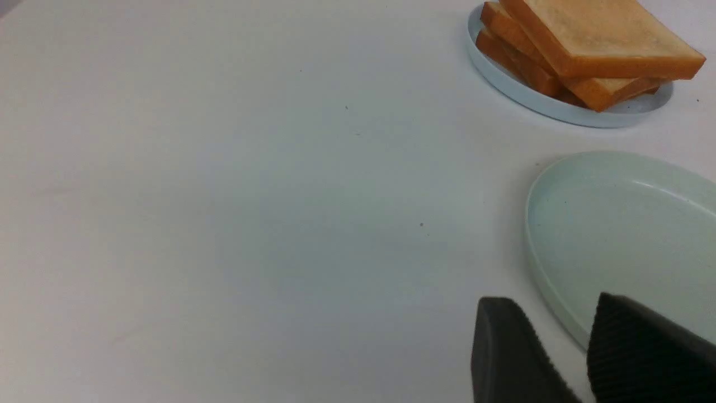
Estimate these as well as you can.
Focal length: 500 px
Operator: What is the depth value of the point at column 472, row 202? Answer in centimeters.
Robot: 31.4cm
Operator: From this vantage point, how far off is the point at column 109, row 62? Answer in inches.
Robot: 13.7in
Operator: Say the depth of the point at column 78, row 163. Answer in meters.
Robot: 0.279m
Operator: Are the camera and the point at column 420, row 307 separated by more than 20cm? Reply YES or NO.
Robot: YES
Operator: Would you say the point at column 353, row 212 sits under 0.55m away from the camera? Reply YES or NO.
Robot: YES
